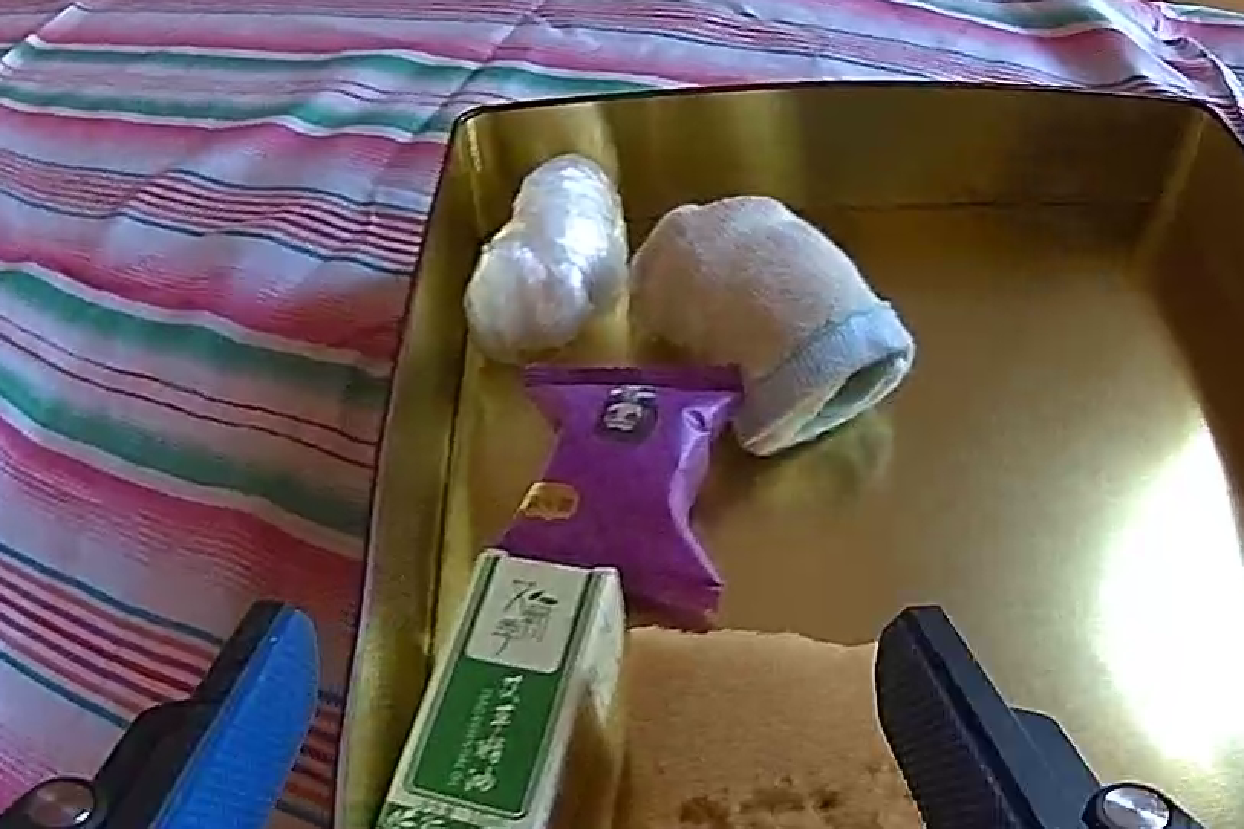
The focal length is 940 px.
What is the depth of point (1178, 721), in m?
0.189
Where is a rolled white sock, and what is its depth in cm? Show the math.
Pixel: (762, 314)
Edge pixels: (664, 217), (858, 416)
Size in pixels = sqrt((858 - 664)^2 + (416 - 217)^2) = 278 px
Real size: about 7.7 cm
Depth = focal length * real size / size in pixels = 940 * 7.7 / 278 = 26.0 cm
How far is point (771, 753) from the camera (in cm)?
16.0
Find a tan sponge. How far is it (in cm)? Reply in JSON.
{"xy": [762, 783], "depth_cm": 15.6}
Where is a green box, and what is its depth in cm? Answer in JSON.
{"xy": [502, 730], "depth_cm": 17.2}
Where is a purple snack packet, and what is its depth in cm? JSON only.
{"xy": [628, 477], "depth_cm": 21.7}
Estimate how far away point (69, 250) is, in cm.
33.8
